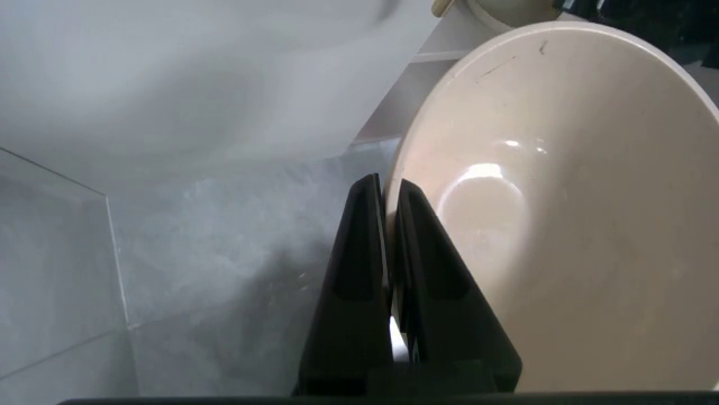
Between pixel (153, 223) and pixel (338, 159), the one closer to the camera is pixel (153, 223).
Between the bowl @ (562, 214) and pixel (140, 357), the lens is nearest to the bowl @ (562, 214).
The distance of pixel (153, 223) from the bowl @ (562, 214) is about 69.4 cm.
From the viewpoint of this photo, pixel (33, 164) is 39.2 cm away.
